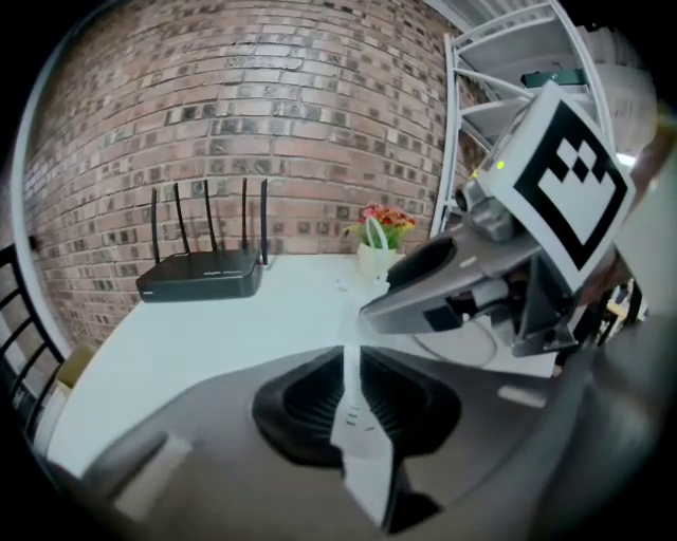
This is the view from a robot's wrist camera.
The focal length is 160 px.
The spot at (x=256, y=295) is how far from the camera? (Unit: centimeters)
27.5
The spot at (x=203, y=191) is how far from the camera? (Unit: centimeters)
34.0
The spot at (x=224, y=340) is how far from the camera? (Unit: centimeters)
16.8
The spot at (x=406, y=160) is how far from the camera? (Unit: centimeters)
50.2
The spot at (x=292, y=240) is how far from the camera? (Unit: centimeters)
48.9
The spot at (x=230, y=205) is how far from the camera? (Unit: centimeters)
38.4
